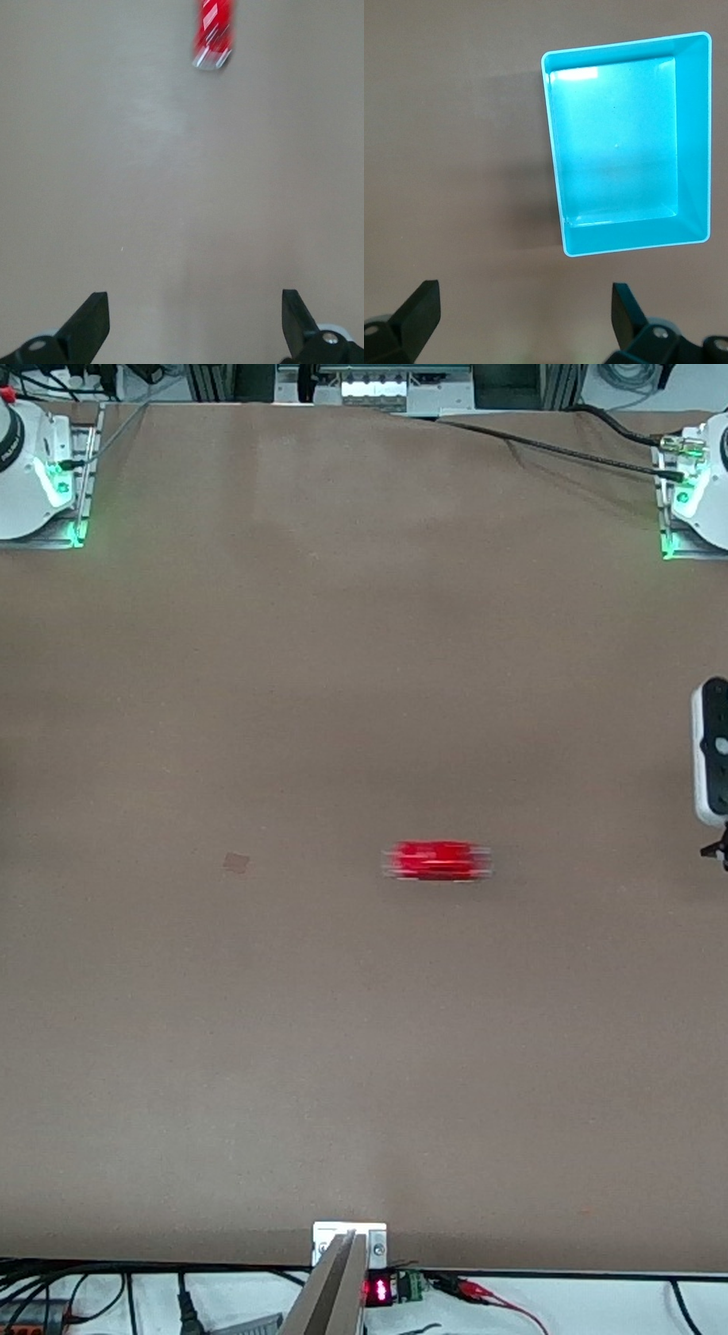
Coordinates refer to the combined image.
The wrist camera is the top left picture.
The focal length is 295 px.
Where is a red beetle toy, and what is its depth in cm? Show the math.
Position in the image: (214, 35)
Edge pixels: (196, 33), (233, 36)
Apparent size = sqrt((233 - 196)**2 + (36 - 33)**2) = 37 px
Real size ~ 5.0 cm
Depth = focal length * real size / apparent size = 295 * 5.0 / 37 = 39.9 cm
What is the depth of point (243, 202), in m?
0.378
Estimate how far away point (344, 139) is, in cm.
39.7
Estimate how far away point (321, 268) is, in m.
0.381
